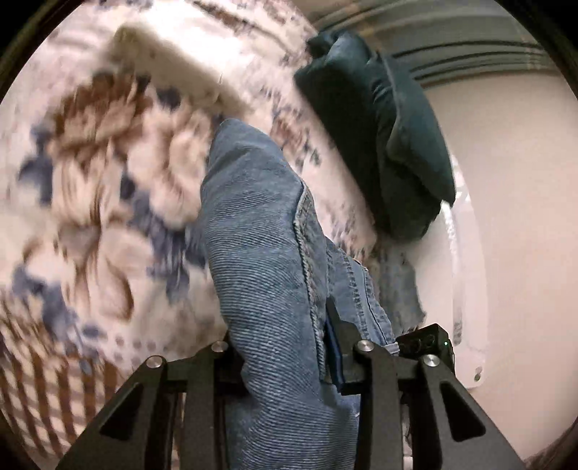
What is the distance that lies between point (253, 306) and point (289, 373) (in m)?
0.028

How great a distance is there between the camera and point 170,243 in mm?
234

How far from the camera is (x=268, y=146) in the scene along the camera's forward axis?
15.1 centimetres

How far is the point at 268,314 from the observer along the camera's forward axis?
0.079 m

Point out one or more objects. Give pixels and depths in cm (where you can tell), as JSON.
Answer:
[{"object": "dark teal pillow", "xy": [379, 137], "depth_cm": 61.4}, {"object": "patterned blanket", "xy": [94, 188]}, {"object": "pale wall", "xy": [512, 216]}]

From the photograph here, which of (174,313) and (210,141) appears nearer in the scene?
(174,313)

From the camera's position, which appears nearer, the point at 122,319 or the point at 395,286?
the point at 122,319

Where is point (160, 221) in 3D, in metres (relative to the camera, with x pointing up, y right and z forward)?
(0.028, -0.153, 0.226)

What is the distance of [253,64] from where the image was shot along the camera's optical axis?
419mm

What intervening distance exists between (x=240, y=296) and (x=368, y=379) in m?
0.057

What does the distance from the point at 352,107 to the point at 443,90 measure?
49.75 inches

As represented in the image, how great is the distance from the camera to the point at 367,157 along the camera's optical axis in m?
0.702

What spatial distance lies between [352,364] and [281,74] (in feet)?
2.336

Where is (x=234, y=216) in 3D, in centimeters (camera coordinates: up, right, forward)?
(1.4, -2.8, 10.7)

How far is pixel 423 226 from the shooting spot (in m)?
0.779

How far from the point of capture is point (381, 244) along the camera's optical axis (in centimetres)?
78.7

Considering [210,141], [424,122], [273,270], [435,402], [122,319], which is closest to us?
[435,402]

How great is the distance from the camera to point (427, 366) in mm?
62
